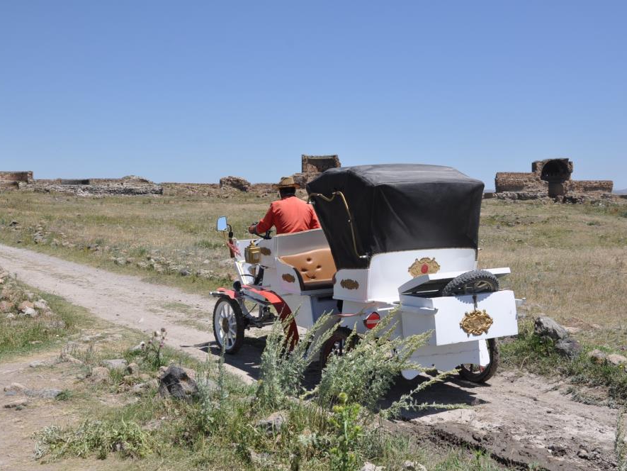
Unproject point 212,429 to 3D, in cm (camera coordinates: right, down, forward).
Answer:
(-75, 144, 461)

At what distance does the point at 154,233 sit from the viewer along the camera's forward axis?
24212mm

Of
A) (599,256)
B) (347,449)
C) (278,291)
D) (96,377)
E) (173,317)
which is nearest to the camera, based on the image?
(347,449)

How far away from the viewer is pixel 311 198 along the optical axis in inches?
279

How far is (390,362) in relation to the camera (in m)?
4.65

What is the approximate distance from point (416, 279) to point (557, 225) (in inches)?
965

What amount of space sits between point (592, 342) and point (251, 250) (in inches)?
181

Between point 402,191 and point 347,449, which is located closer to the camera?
point 347,449

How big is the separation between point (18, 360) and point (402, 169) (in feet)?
16.1

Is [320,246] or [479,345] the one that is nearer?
[479,345]

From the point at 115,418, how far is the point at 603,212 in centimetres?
3669

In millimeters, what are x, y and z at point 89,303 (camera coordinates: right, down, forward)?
(-4199, 1269, 11681)

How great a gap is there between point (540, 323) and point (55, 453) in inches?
227

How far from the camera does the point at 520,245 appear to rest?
21387 mm

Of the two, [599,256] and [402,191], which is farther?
[599,256]

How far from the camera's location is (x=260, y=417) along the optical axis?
4790 millimetres

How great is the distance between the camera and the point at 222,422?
4.66 metres

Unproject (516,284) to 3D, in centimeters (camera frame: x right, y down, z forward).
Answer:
(420, 100, 1270)

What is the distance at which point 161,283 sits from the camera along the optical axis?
14.1 metres

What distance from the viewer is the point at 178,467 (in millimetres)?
4197

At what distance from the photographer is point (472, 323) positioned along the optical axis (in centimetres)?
589

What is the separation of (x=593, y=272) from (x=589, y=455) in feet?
33.9

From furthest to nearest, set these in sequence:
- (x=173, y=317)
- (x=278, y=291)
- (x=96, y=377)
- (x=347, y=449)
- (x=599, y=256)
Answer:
1. (x=599, y=256)
2. (x=173, y=317)
3. (x=278, y=291)
4. (x=96, y=377)
5. (x=347, y=449)
